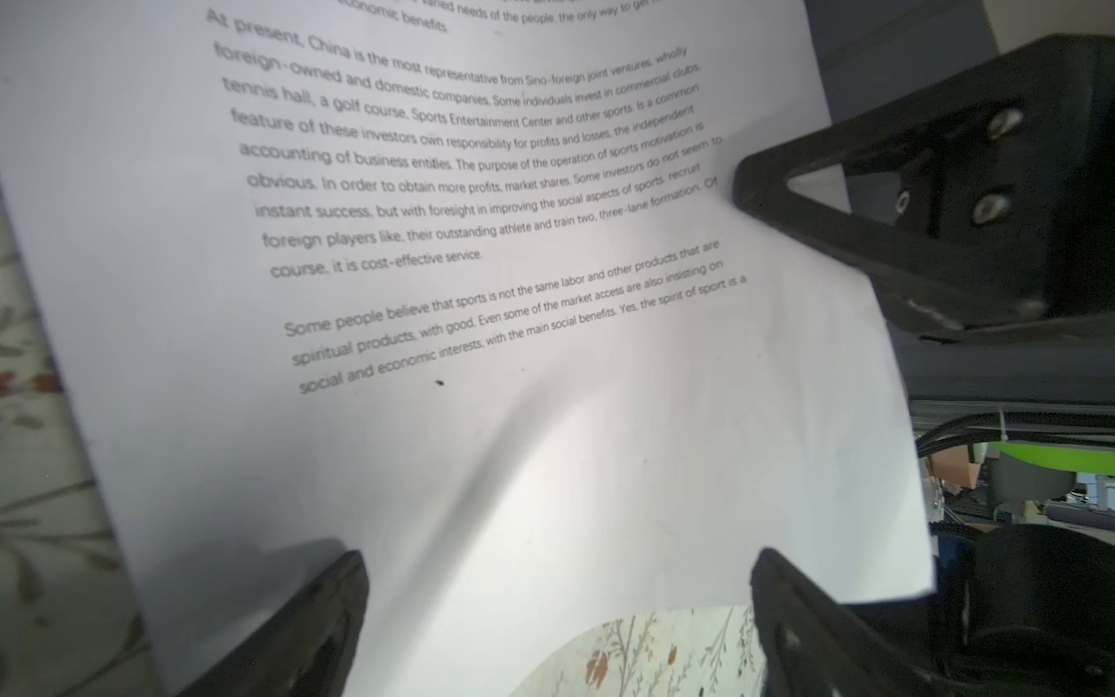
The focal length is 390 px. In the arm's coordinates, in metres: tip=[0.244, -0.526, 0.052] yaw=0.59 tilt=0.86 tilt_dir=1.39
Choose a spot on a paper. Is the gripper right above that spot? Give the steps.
Paper: at (431, 327)
Going straight down, the gripper lands at: (488, 538)
Gap right in the picture ≈ -0.019 m
Gap up in the picture ≈ 0.057 m
Picture right, in the arm's axes = (cos(yaw), sin(yaw)) = (cos(0.59), sin(0.59)) = (0.831, 0.556)
Picture up, in the arm's axes = (-sin(yaw), cos(yaw)) = (-0.556, 0.831)
Move = gap right × picture right + gap up × picture up = -0.019 × (0.831, 0.556) + 0.057 × (-0.556, 0.831) = (-0.047, 0.037) m
New position = tip + move = (0.244, -0.526) + (-0.047, 0.037) = (0.197, -0.489) m
Length of the move = √((-0.047)² + 0.037²) = 0.060 m
Lined up (within 0.02 m)? 0.060 ≥ 0.02, so no
